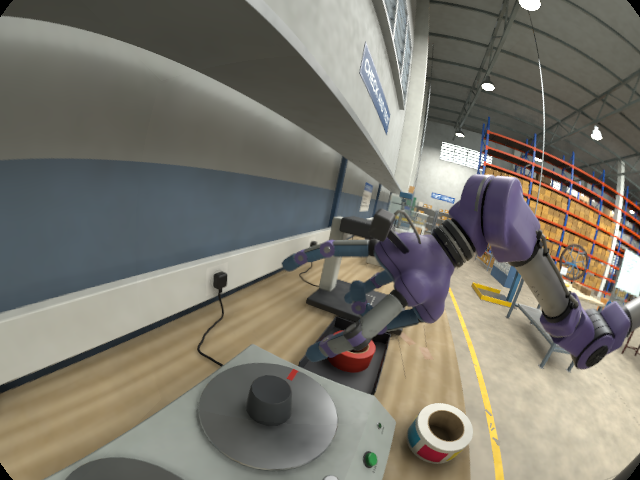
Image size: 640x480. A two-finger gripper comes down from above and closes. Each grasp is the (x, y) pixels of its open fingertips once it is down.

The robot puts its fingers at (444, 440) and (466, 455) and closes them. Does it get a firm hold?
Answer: Yes

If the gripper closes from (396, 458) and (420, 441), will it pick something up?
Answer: No

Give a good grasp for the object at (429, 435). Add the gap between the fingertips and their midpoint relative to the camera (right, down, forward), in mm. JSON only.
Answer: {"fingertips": [[414, 411], [432, 427]], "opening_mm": 55, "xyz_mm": [200, 348, 330]}

